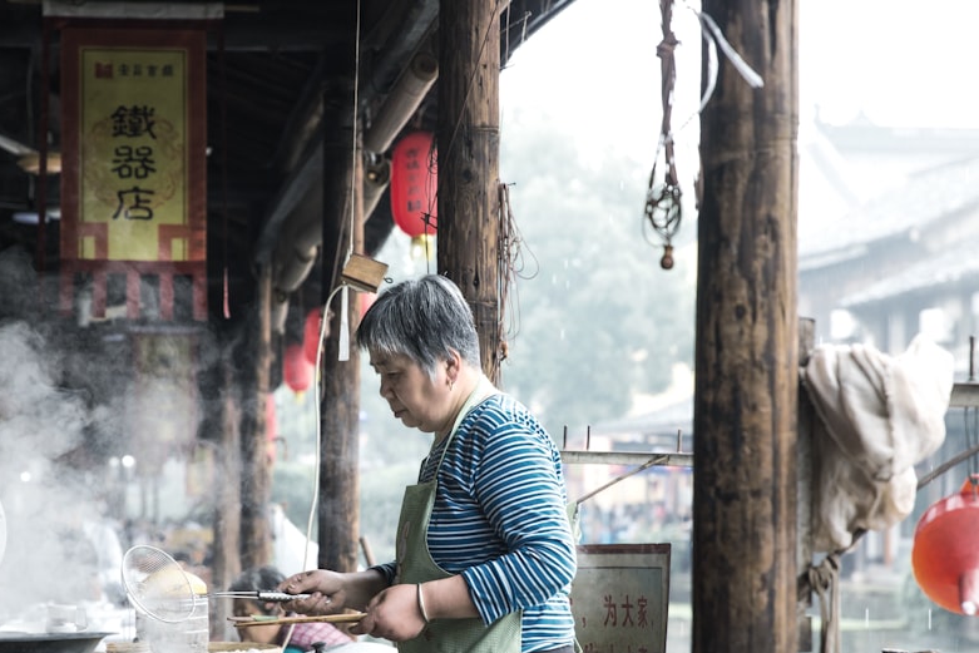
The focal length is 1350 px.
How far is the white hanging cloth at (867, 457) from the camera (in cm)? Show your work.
Edges: (844, 343), (844, 549)
True span ≈ 37.7 cm
Span in pixels = 549 - 343 = 206 px
Depth = focal length * true span / span in pixels = 1350 * 37.7 / 206 = 247.1 cm
